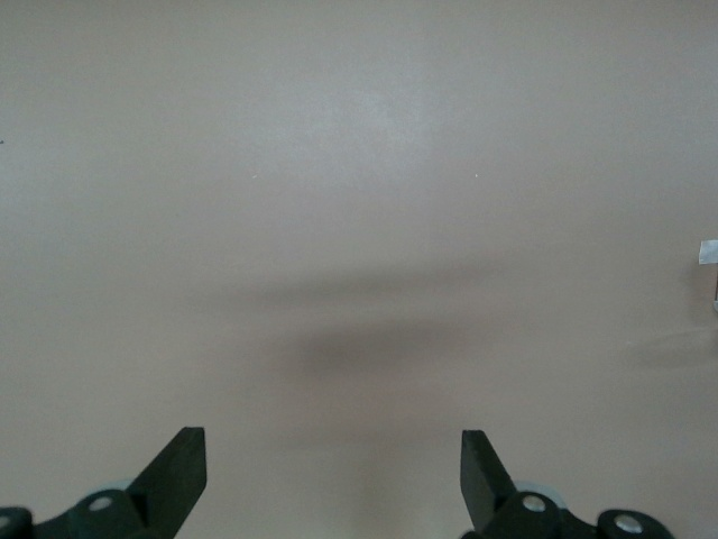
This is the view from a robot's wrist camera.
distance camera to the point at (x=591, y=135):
531 millimetres
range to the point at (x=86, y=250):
562 millimetres
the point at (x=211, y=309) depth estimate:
576 millimetres
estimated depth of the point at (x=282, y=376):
594 millimetres
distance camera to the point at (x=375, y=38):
512 millimetres
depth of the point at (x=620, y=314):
575 millimetres
